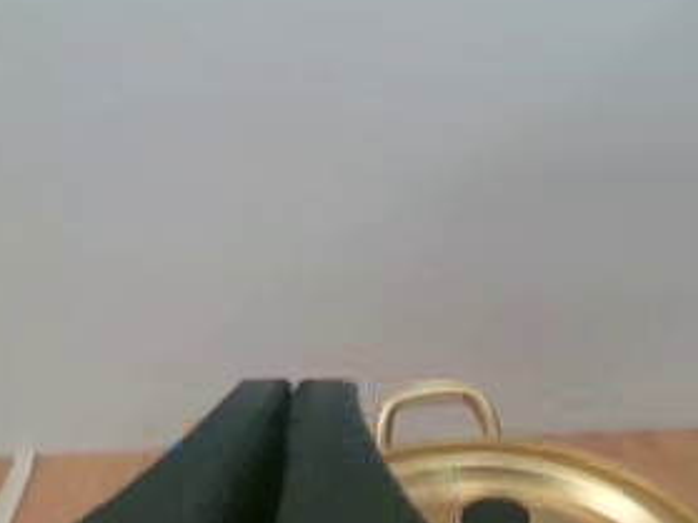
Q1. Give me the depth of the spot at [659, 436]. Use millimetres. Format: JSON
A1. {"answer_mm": 543}

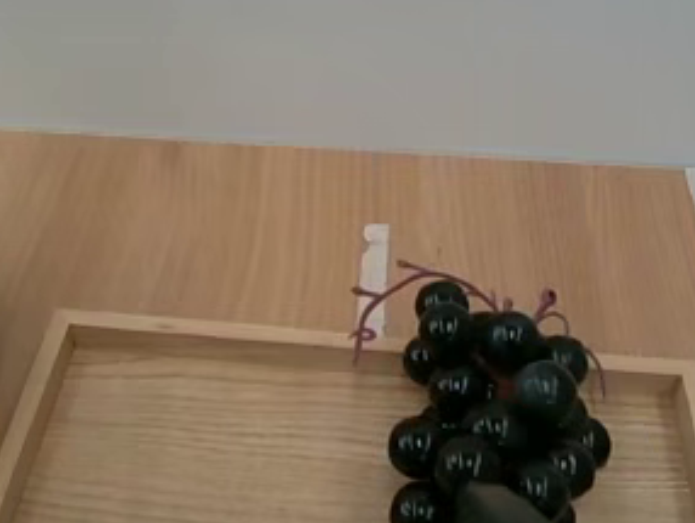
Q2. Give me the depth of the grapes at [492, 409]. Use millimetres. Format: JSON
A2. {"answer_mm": 313}

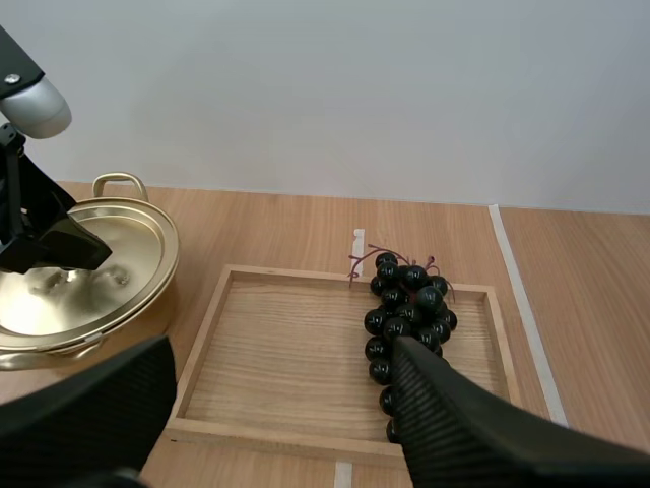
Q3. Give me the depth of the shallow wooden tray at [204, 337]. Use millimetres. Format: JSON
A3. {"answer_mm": 333}

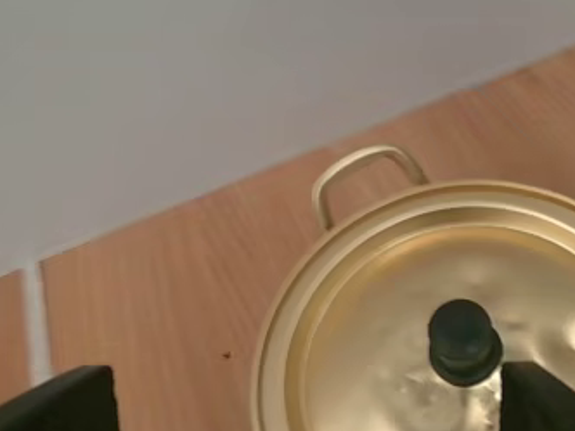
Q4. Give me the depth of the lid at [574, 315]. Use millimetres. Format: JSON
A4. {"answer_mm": 249}

